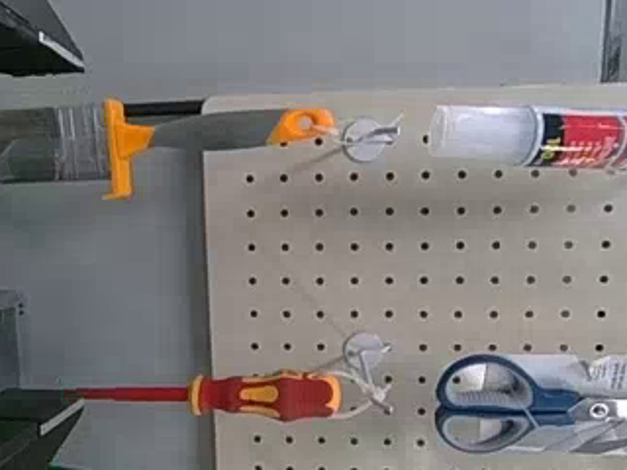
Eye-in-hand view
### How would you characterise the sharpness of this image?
Somewhat soft and low in resolution

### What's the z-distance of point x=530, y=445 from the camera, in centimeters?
28.4 cm

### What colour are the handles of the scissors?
Dark blue

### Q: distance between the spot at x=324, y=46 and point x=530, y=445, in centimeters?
34.4 cm

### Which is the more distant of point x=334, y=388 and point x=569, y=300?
Point x=569, y=300

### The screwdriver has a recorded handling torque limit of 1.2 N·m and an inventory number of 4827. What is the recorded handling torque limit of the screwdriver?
The recorded handling torque limit of the screwdriver is 1.2 N·m.

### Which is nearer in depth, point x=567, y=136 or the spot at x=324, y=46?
Point x=567, y=136

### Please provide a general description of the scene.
A pale perforated board stands against a grey background, with several items on or in front of it. A tool with a grey and orange handle and a red and yellow screwdriver are attached by loops to hooks, while a tube with a clear end and a pair of scissors appear on the right. Parts of dark gripper fingers are visible at the left edge.

